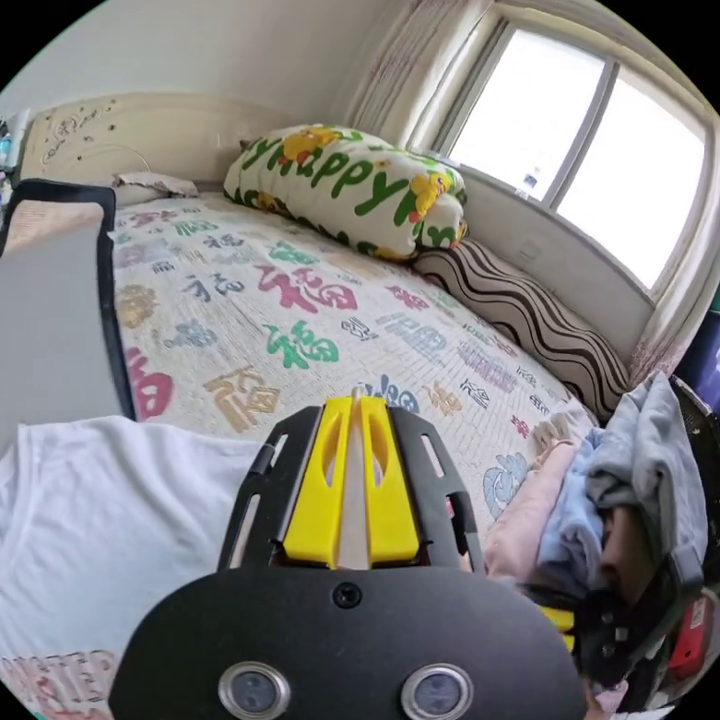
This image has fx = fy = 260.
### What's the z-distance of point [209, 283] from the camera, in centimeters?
44.8

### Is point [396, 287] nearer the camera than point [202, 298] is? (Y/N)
N.

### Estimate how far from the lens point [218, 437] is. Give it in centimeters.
23.1

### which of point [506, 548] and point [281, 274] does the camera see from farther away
point [281, 274]

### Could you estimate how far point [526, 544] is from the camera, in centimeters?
18.0

